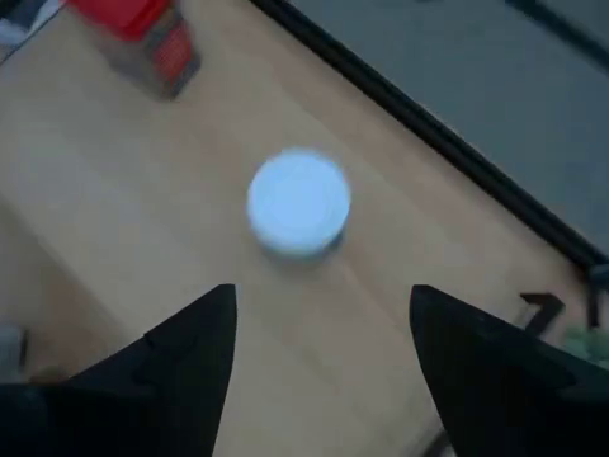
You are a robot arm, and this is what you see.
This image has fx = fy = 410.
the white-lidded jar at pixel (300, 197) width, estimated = 4.4 centimetres.
